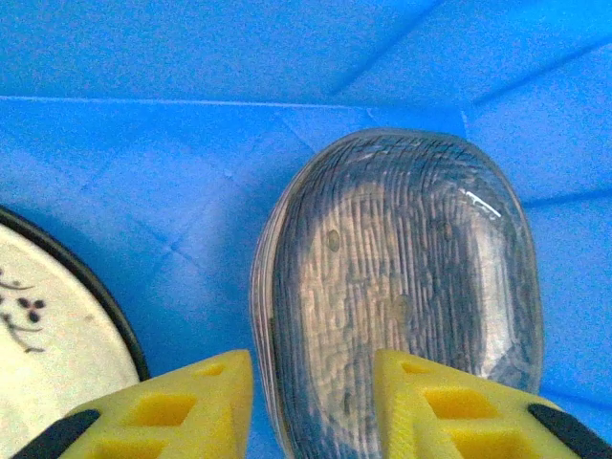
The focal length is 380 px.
What is the distance between the camera and the spot at pixel x=473, y=314? Give it in millimetres. Digits only.
=> 175
Hey, which is nearer the camera, the spot at pixel x=520, y=315 or the spot at pixel x=295, y=37?
=> spot at pixel x=295, y=37
Please tell me the depth of the spot at pixel x=578, y=101 as seen from the camera. Give it in millimetres. Digits only.
=> 163
What depth would a depth sensor at the camera report for the spot at pixel x=108, y=100? Give it in millimetres. Digits only.
=> 133
Let me know the depth of the spot at pixel x=387, y=47. Give it in millimetres. Digits only.
=> 127
Looking at this photo, what's the depth of the spot at pixel x=277, y=353? Give it in millimetres. Digits only.
=> 128
